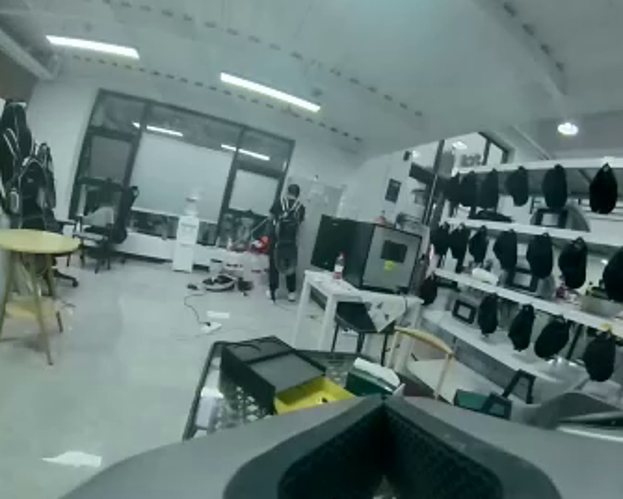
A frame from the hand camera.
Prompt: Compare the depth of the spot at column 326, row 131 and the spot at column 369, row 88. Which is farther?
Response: The spot at column 326, row 131.

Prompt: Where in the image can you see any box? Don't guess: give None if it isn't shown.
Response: column 268, row 371

